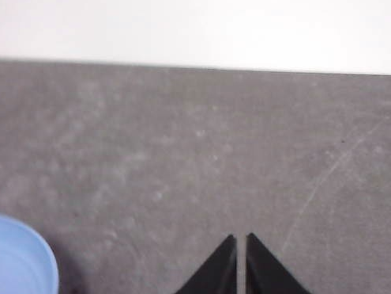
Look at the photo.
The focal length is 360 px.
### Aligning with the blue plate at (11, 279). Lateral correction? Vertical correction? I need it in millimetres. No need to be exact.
Needs 160 mm left and 96 mm down to point at the blue plate at (11, 279).

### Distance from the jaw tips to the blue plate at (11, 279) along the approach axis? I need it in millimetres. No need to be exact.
99 mm more.

